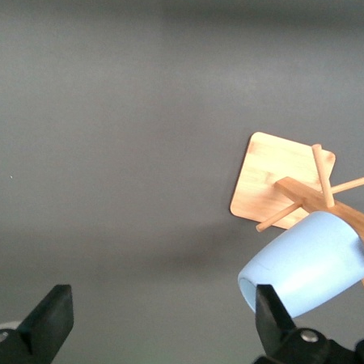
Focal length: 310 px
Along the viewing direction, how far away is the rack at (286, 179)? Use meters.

0.577

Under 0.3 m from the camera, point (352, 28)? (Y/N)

N

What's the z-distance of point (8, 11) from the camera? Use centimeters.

57.3

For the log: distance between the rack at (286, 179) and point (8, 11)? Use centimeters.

60.0

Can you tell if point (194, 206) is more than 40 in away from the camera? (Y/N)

N

